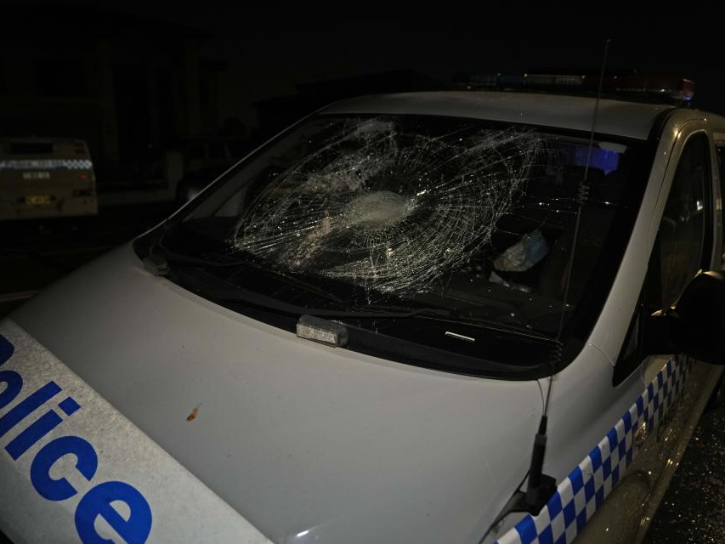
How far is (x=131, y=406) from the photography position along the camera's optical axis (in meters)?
1.28

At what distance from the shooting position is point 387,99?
234 cm

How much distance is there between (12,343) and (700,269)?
216 centimetres

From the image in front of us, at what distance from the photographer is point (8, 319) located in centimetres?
172

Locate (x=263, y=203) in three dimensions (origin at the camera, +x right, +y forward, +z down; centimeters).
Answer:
(-38, 227, -27)

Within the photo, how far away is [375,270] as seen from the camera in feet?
5.77

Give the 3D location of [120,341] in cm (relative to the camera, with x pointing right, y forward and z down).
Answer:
(-61, 148, 17)

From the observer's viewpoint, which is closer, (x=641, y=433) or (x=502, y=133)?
(x=641, y=433)

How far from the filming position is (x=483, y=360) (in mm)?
1337

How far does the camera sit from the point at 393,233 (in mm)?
1896

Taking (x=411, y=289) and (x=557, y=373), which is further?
(x=411, y=289)

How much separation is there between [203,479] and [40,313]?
2.96 ft

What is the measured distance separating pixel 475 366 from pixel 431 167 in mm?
906

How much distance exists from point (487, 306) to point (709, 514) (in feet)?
5.50

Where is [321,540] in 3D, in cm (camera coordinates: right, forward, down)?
(-7, 100, 46)

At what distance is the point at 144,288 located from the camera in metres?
1.70

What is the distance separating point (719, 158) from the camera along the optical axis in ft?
7.73

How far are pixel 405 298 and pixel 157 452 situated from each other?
0.76m

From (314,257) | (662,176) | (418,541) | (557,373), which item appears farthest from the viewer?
(314,257)

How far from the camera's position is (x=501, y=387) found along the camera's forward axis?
4.14 feet

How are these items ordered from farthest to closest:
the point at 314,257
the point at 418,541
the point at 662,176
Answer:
the point at 314,257
the point at 662,176
the point at 418,541

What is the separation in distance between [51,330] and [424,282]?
3.39 ft
